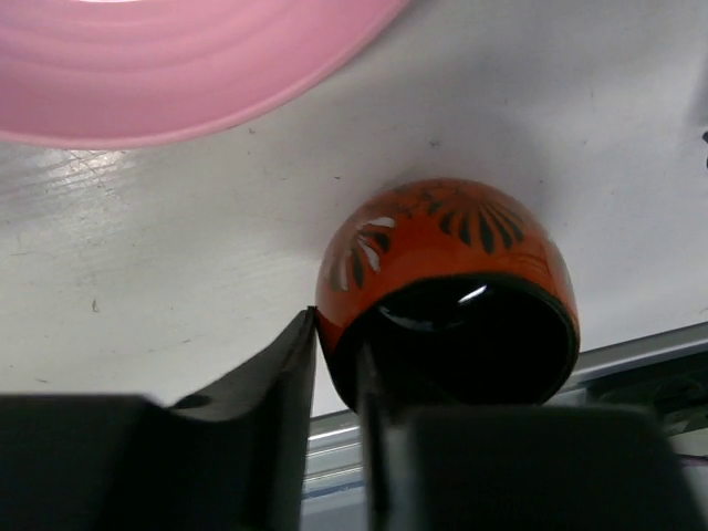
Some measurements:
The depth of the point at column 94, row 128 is 11 cm.
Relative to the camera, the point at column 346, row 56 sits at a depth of 11 cm.
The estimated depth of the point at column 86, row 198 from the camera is 15 cm.
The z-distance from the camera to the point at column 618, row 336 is 22 cm.
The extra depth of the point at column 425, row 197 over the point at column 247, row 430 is 7 cm.
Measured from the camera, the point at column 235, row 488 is 6 cm away.
